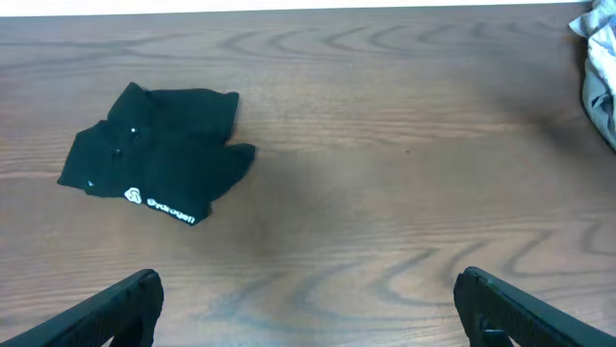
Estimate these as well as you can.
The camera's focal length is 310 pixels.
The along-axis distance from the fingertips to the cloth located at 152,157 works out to 30.7 cm.
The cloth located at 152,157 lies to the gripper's left.
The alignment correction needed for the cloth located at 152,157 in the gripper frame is 20.8 cm to the left and 8.9 cm down.
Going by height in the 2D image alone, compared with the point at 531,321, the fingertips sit higher.
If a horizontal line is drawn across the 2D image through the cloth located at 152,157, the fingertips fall below it.
